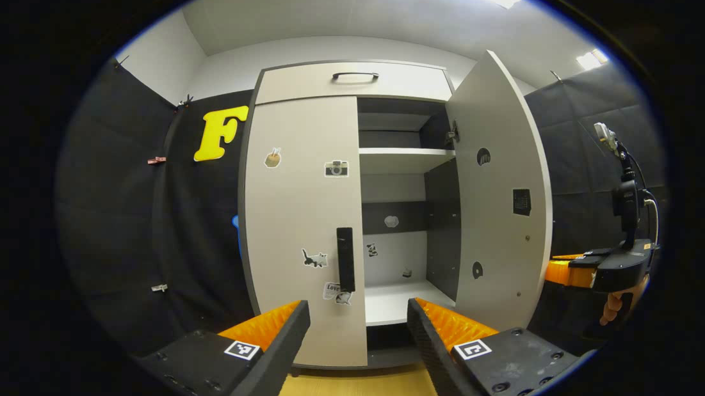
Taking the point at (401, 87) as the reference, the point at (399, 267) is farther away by 257mm.
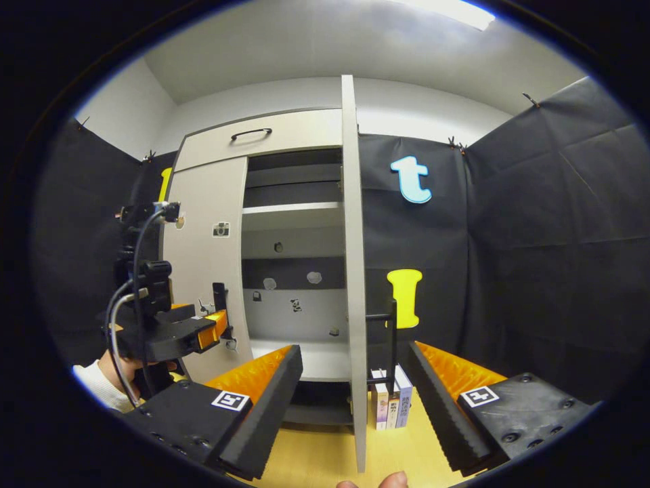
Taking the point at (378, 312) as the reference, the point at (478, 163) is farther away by 131mm.
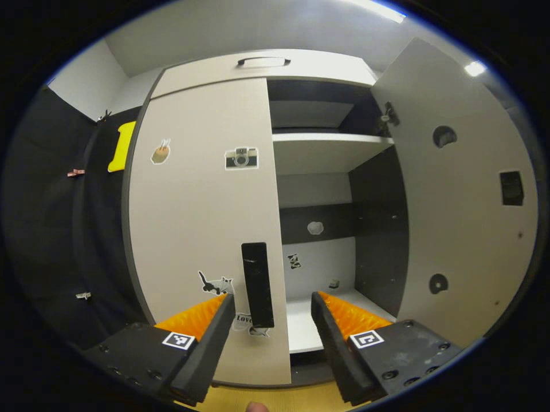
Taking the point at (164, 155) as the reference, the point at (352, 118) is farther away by 177mm.
